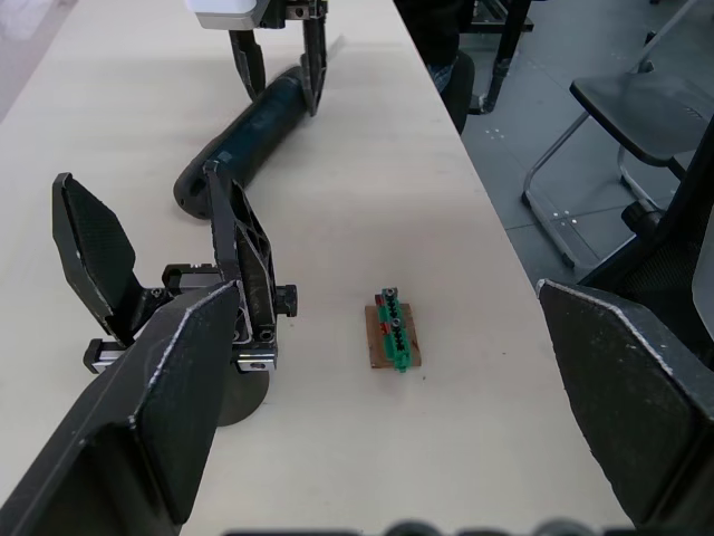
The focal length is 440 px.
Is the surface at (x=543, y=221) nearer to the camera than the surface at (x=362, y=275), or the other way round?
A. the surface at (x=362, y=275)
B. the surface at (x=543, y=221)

A

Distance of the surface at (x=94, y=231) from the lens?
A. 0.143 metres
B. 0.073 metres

A

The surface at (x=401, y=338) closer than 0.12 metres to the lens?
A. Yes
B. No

B

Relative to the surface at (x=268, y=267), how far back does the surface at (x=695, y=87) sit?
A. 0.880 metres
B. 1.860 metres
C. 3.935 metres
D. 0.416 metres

A

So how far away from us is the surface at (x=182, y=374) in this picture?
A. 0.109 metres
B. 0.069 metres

B

